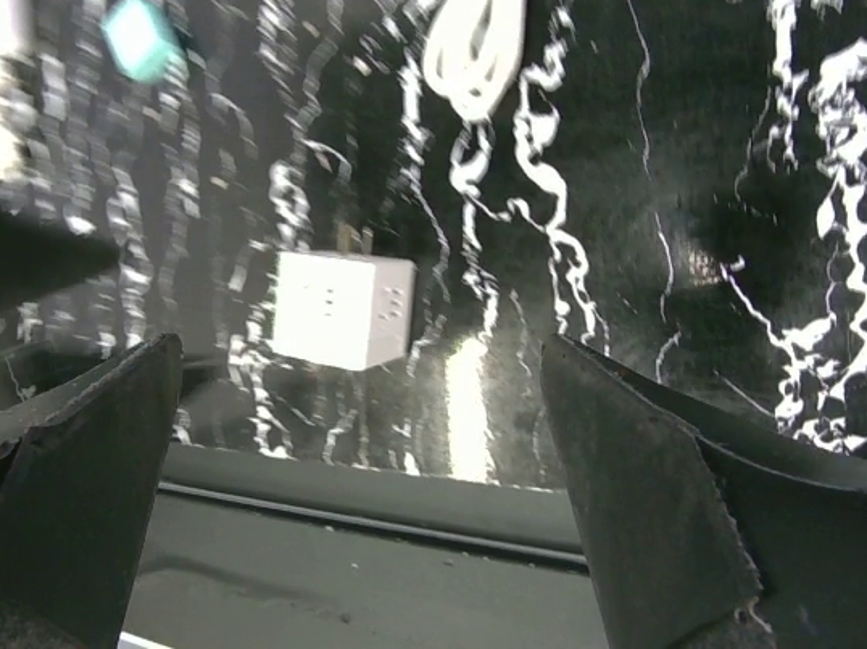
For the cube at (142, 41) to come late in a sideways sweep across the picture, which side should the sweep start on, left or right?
right

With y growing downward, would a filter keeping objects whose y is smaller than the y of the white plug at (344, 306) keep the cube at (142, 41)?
yes

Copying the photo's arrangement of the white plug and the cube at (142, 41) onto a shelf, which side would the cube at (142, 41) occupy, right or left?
left

